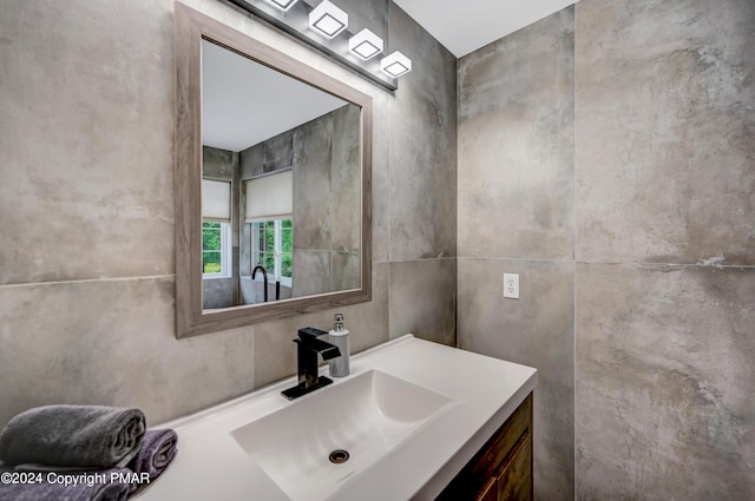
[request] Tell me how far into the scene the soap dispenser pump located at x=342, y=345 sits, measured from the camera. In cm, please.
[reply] 101.8
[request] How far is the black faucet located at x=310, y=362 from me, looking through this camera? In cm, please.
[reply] 94.1
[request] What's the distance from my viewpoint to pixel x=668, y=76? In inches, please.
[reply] 45.6
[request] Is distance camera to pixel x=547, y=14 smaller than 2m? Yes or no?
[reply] yes
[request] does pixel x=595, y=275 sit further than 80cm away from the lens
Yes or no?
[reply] yes
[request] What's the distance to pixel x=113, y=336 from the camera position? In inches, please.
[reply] 28.9
